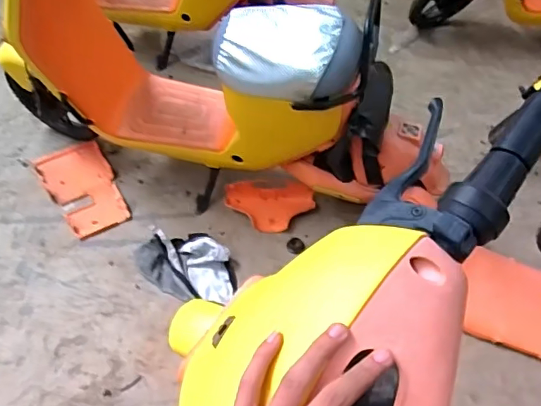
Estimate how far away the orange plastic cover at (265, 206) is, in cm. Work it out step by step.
Opposite edges: (224, 203), (315, 204)
Real size: about 30.7 cm
Size in the image = sqrt((315 - 224)^2 + (204 - 203)^2) = 91 px
Focal length: about 510 px
Distance = focal length * real size / size in the image = 510 * 30.7 / 91 = 172.1 cm
